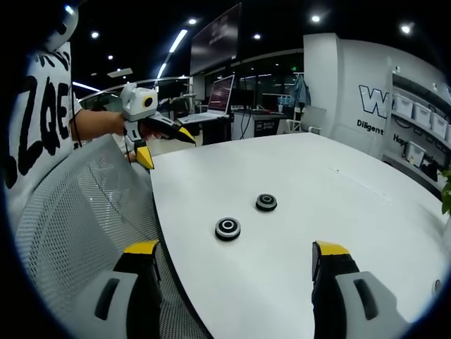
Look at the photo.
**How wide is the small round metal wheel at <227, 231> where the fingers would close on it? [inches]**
About 1.6 in.

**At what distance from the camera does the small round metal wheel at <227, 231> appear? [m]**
About 0.229 m.

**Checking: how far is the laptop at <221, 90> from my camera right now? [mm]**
About 828 mm.

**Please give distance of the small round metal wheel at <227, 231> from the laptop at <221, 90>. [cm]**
About 86.0 cm.

